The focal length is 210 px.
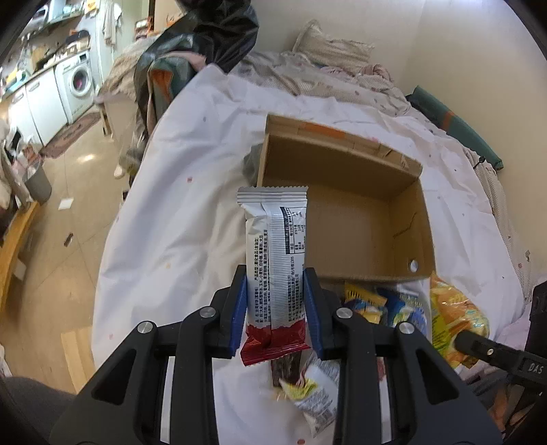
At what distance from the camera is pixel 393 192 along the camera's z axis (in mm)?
368

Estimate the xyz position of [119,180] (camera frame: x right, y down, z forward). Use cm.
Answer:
(-90.5, -22.7, 96.9)

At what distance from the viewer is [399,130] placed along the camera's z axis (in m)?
0.693

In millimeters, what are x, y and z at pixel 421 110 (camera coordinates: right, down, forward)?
(986, -730, 1019)

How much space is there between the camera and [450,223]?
41.1 cm

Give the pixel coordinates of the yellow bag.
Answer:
[451,315]

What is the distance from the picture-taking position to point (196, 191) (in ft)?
1.182

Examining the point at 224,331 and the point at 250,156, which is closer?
the point at 224,331

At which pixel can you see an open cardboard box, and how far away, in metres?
(342, 164), 0.319 metres

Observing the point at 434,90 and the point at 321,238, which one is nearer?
the point at 321,238

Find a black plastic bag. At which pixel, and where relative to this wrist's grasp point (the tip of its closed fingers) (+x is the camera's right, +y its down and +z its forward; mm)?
(205,45), offset (-224, -600, 350)

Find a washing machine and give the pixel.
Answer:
(79, 79)

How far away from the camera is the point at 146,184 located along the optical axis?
0.318 m

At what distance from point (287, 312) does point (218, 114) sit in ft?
1.650

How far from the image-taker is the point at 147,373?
45 millimetres

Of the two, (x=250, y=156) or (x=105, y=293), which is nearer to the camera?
(x=105, y=293)

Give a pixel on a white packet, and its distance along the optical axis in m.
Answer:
[316, 394], 0.166 m

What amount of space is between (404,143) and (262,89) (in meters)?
0.571

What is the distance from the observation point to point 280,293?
4.26 inches

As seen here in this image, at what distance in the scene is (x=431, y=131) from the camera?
2.541ft

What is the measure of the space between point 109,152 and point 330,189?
1.522 m

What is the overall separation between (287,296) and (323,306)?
0.027 metres
